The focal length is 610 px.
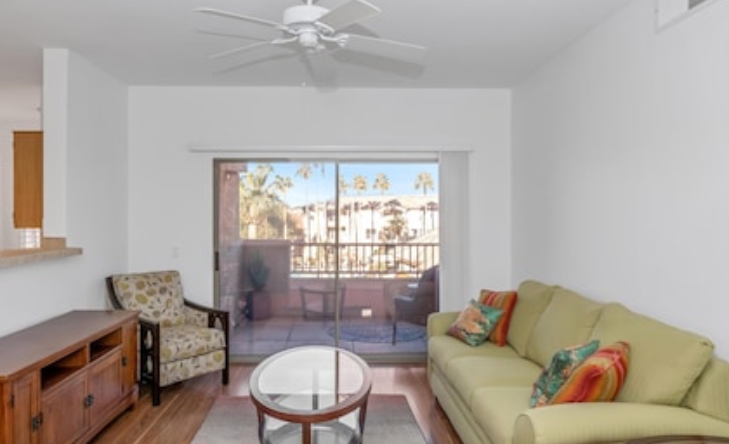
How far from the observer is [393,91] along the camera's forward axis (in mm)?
5710

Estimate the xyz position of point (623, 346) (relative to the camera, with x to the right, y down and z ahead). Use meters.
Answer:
(1.23, 0.59, 2.91)

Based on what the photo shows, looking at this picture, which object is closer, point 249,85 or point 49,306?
point 49,306

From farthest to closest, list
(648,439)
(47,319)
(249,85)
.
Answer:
(249,85) > (47,319) > (648,439)

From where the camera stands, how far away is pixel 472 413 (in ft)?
10.7

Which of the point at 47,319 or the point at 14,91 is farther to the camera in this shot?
the point at 14,91

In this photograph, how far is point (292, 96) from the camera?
5.64 metres

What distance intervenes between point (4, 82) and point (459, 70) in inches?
159

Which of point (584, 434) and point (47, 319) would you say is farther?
point (47, 319)

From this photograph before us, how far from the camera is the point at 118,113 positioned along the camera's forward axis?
533 centimetres

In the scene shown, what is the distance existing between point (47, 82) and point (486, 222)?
387 centimetres

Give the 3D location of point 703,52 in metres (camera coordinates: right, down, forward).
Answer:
(1.55, -0.77, 2.92)

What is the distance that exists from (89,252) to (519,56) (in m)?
3.63

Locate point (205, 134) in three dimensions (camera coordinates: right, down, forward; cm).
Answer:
(-147, -80, 560)

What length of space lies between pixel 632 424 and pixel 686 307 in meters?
0.83

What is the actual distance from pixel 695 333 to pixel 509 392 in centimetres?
91

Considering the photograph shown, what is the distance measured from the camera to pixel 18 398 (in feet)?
8.61

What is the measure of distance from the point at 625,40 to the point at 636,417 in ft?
7.29

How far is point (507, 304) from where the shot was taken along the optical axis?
4.60 m

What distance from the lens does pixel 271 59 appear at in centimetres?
462

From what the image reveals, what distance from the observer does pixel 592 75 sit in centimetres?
410

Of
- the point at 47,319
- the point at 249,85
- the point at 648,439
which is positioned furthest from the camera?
the point at 249,85

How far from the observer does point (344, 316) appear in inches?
232
